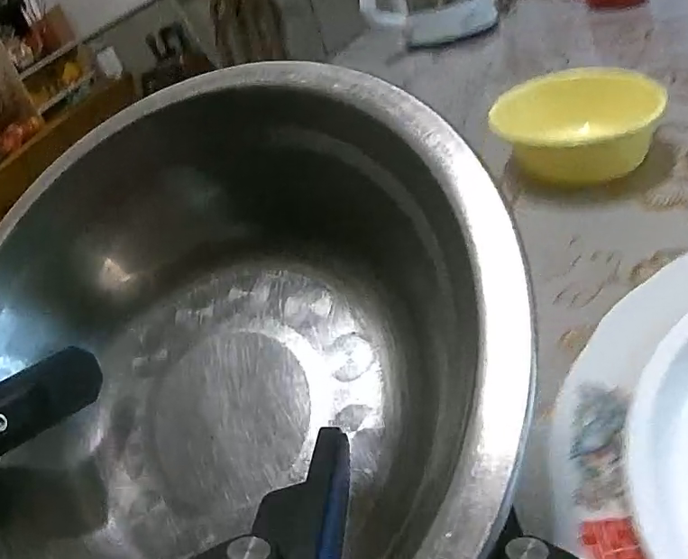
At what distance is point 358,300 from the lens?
15.9cm

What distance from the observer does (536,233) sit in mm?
298

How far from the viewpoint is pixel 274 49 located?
7.401ft

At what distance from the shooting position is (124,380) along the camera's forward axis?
0.568ft

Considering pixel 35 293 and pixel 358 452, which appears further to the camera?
pixel 35 293

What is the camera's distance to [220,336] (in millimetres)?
172

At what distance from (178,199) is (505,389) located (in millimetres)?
129

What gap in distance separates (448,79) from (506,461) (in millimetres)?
535

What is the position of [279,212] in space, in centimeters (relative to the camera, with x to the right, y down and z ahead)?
(-2.0, -2.0, 16.8)

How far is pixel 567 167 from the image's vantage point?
0.984 feet

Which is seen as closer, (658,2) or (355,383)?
(355,383)

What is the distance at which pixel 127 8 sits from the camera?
250.1cm

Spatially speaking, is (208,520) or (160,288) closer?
(208,520)

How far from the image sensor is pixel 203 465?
6.03 inches

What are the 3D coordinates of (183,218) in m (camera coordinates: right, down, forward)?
(-0.053, -0.020, 0.178)

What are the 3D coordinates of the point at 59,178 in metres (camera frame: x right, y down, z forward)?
(-0.094, -0.033, 0.164)

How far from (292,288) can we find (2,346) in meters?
0.103

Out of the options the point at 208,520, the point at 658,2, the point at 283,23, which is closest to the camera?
the point at 208,520

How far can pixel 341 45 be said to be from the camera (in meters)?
2.202

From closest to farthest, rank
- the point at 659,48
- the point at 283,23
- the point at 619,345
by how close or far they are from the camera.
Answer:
1. the point at 619,345
2. the point at 659,48
3. the point at 283,23

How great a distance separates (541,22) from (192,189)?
0.620 metres

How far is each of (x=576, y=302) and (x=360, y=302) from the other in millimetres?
137

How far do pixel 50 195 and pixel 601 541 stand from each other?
0.196 metres
